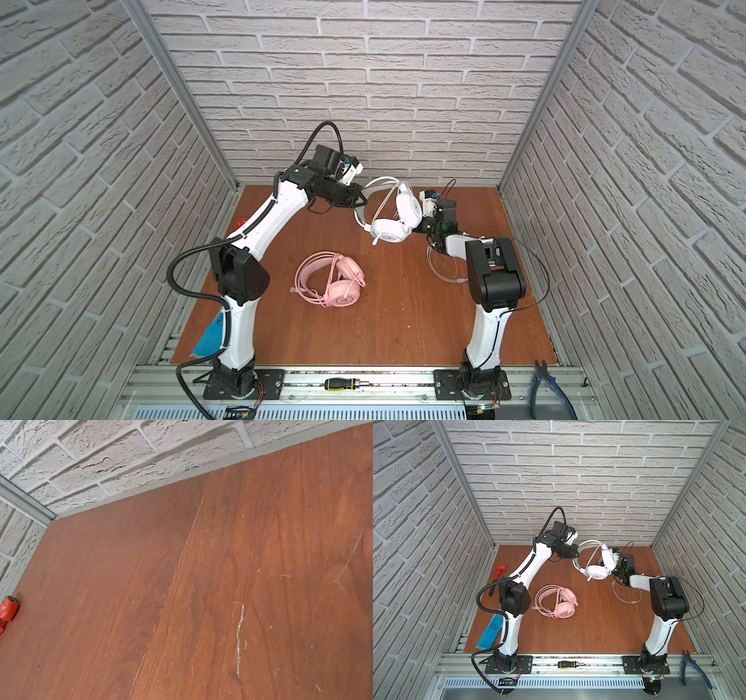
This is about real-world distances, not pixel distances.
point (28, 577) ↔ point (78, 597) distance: 10.4 in
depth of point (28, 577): 24.6 in
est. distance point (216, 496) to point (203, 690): 7.8 in
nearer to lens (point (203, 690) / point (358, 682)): Point (358, 682)
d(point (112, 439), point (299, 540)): 13.2 in
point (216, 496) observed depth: 12.9 in
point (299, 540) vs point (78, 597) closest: Point (299, 540)
